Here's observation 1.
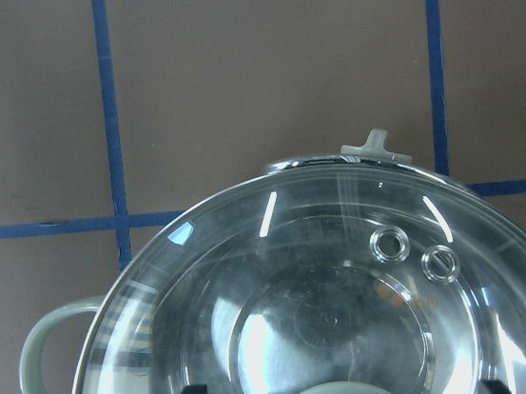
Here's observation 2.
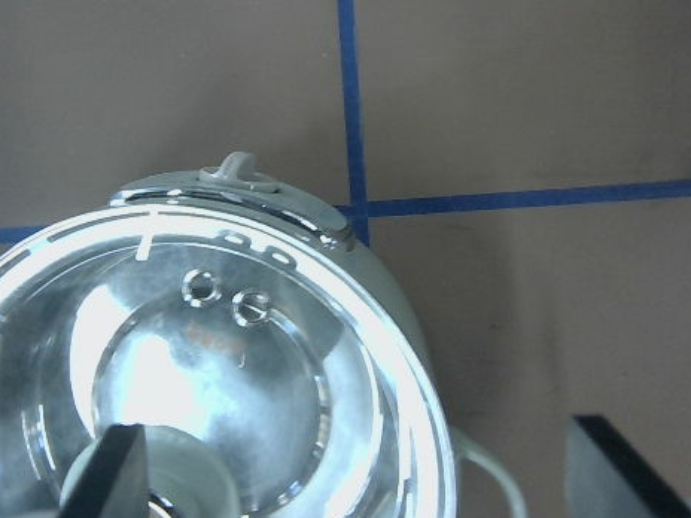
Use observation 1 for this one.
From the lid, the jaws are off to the left as seen in the photo.
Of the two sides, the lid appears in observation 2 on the left.
